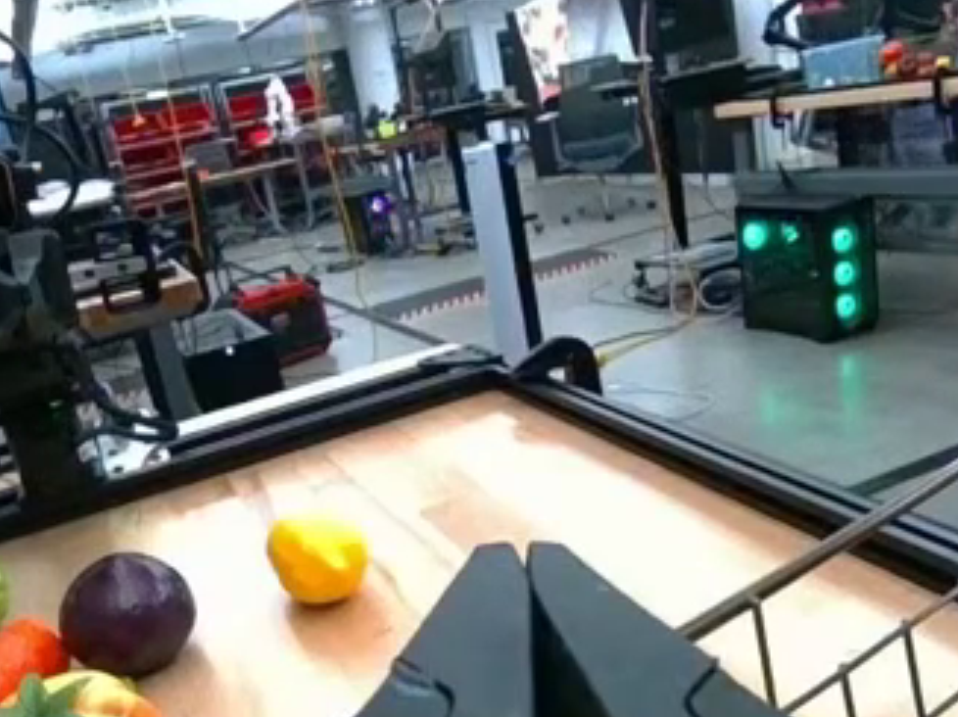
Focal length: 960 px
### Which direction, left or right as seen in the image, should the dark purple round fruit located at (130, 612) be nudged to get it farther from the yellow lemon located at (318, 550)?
left

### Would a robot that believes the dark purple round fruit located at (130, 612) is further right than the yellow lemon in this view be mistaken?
yes

